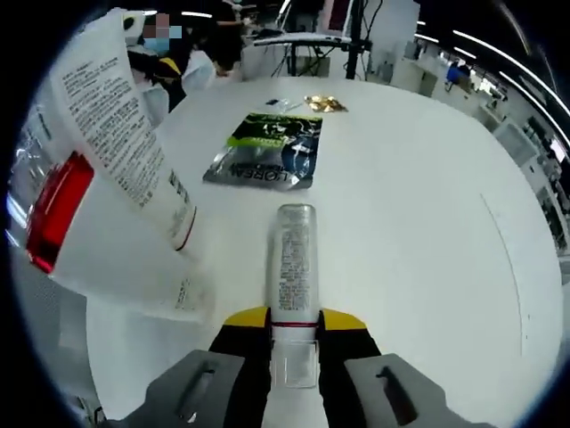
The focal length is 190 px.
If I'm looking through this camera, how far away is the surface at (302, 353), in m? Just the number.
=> 0.09
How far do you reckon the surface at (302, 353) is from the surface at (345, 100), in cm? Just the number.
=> 40
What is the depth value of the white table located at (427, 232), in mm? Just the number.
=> 157
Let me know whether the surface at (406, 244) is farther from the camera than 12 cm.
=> Yes.
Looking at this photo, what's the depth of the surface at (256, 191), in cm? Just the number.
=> 18
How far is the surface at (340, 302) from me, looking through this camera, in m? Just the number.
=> 0.13
